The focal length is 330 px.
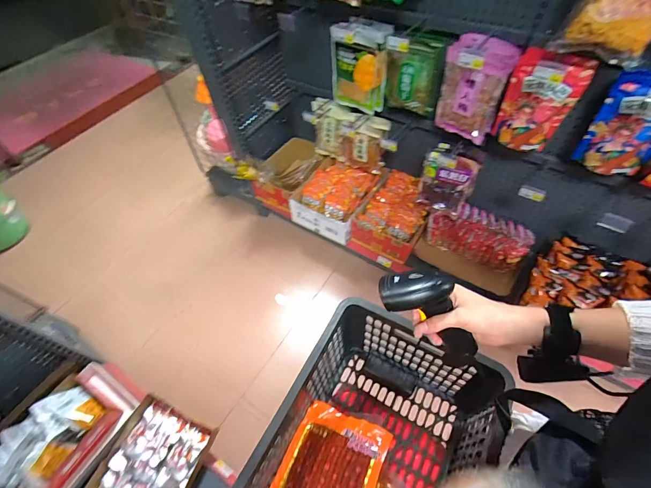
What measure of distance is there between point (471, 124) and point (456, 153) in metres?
0.126

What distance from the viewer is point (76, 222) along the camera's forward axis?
1.763 metres

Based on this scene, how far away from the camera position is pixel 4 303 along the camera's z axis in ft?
3.893

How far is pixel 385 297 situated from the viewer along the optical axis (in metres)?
0.415

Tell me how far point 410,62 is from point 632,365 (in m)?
0.928

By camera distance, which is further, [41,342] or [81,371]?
[81,371]

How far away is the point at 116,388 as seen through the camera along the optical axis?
1119mm

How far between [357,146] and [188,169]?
100.8 centimetres

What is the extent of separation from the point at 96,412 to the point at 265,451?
0.826 metres

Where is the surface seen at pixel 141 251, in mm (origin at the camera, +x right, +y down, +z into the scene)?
(-1003, 43, 1786)

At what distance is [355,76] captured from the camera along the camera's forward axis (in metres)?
1.085

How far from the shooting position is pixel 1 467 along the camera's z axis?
36.20 inches

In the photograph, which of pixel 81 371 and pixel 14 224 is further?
pixel 14 224

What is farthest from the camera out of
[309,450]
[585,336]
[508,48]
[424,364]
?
[508,48]

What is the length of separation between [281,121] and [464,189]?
950 mm

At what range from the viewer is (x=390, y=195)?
141.9 centimetres

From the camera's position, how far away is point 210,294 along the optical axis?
58.35 inches

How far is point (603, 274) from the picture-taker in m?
1.120

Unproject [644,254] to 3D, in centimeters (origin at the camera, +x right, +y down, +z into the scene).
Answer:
(105.1, 3.5, 107.9)

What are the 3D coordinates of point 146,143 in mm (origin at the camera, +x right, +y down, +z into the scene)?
(-953, -537, 1748)

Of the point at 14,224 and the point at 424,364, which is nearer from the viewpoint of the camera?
the point at 424,364

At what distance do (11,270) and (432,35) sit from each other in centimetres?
211.1

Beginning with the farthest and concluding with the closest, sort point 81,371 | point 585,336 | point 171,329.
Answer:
1. point 171,329
2. point 81,371
3. point 585,336
